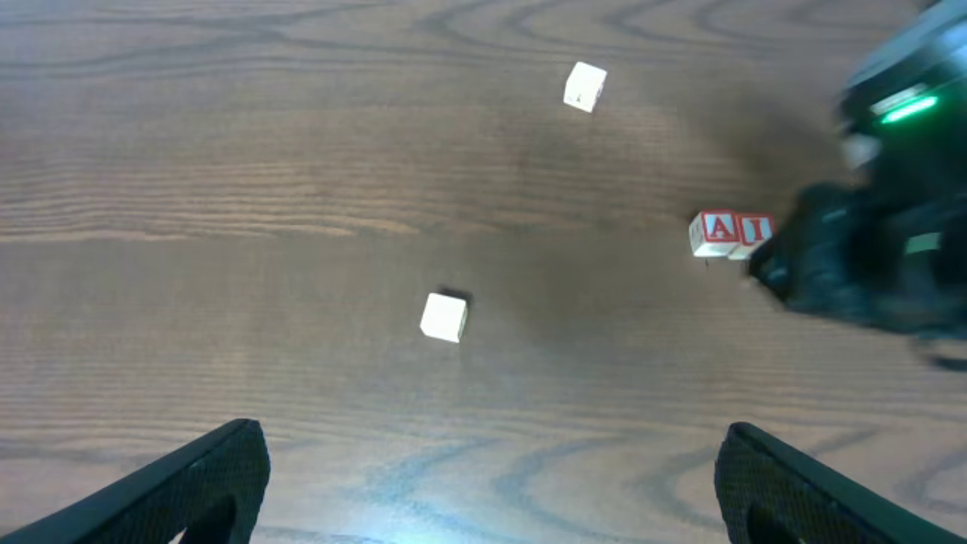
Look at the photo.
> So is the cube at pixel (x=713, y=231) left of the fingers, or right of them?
Right
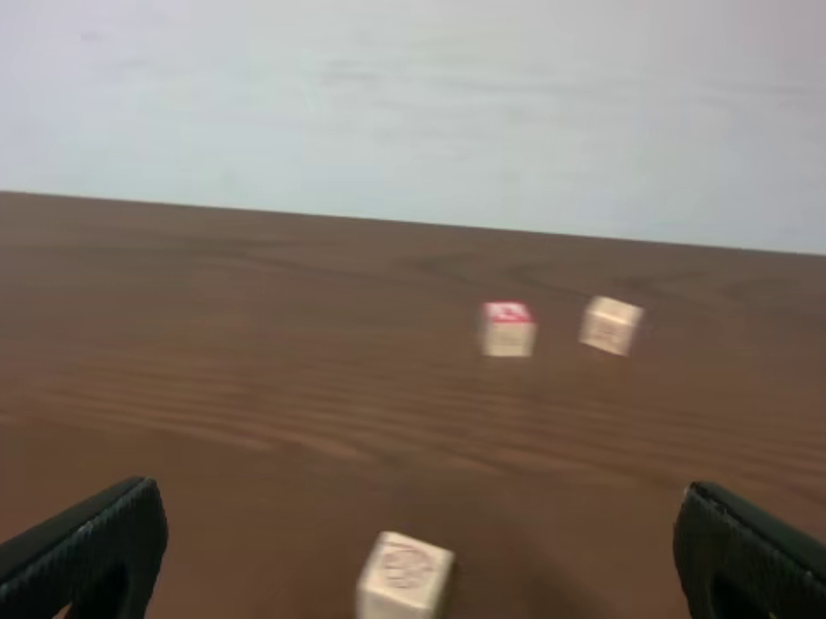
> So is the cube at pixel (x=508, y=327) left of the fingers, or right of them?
Right
